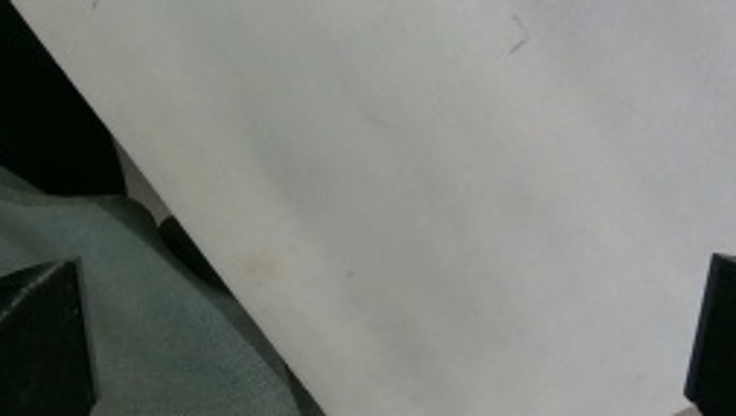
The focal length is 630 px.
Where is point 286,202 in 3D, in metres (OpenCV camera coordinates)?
(-0.021, -0.001, 0.165)

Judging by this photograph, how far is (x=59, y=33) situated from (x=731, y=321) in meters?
0.16

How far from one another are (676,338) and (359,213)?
86 mm

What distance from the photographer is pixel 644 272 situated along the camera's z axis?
15.9 centimetres

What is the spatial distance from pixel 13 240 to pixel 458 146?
0.555 ft

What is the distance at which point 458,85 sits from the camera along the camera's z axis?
155 mm

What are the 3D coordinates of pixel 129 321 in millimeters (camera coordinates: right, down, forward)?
(-78, 37, 200)

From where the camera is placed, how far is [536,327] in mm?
165

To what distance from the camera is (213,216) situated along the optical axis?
16.7cm

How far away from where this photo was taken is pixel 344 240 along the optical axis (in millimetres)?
165

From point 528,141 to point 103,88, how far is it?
0.357 feet

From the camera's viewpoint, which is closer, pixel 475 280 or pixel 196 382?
pixel 475 280

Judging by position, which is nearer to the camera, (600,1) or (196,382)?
(600,1)

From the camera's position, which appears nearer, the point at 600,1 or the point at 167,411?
the point at 600,1

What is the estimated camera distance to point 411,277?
0.17 metres

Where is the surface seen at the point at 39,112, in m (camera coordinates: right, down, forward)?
(-0.149, -0.043, 0.279)

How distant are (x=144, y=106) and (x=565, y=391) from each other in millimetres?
134

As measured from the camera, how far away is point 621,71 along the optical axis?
0.15 meters

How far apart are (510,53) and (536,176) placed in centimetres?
3.0

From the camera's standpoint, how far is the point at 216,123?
16.3 cm

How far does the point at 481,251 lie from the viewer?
6.39 inches
